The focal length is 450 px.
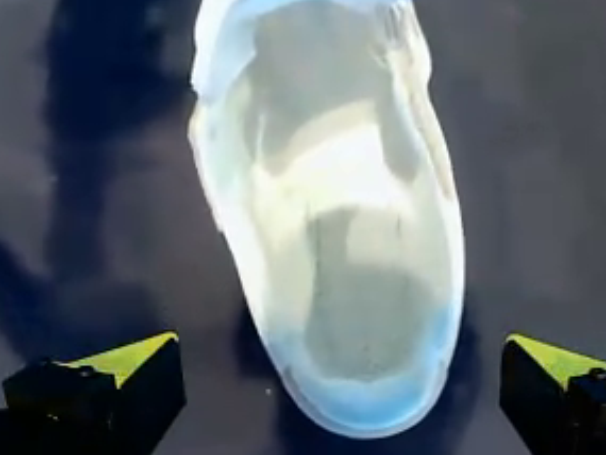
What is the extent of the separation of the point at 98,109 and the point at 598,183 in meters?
0.320

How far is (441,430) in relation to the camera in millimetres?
242

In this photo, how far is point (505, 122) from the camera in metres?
0.235

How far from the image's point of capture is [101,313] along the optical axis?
266mm

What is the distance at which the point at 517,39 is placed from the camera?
0.763 feet

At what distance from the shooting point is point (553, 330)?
9.17 inches

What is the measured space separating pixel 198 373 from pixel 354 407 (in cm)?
14.8

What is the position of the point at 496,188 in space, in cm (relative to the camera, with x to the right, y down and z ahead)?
(10.9, -2.1, 23.6)

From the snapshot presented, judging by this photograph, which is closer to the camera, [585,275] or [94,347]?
[585,275]

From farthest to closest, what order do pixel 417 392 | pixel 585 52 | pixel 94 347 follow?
pixel 94 347
pixel 585 52
pixel 417 392

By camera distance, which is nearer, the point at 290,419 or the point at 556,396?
the point at 556,396

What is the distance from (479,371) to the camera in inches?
9.40

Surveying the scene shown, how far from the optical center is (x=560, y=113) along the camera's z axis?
0.756 ft

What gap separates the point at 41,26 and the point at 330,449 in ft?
1.164

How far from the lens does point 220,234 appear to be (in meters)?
0.255

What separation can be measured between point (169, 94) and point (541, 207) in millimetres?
233

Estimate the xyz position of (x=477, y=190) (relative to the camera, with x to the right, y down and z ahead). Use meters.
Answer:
(0.098, -0.020, 0.238)
